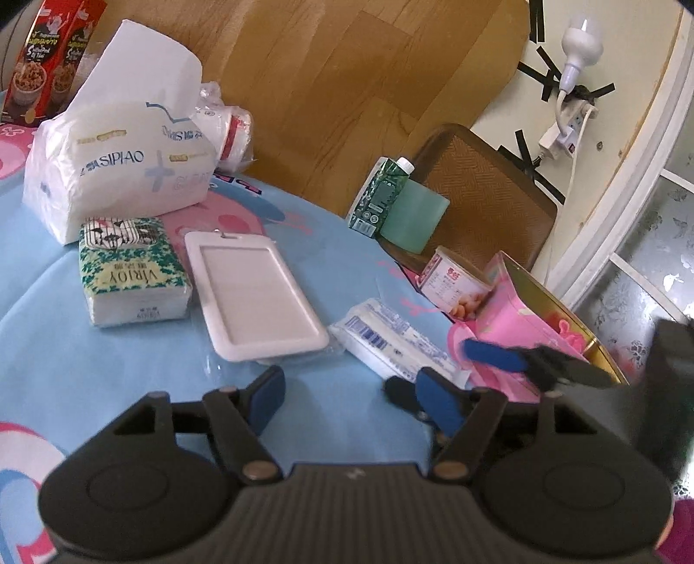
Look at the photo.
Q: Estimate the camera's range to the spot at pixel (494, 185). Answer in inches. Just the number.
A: 20.3
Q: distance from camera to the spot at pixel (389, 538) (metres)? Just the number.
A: 0.040
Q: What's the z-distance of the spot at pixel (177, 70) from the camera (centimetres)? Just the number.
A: 17.1
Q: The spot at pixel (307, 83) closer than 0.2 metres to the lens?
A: no
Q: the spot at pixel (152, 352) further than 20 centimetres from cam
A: no
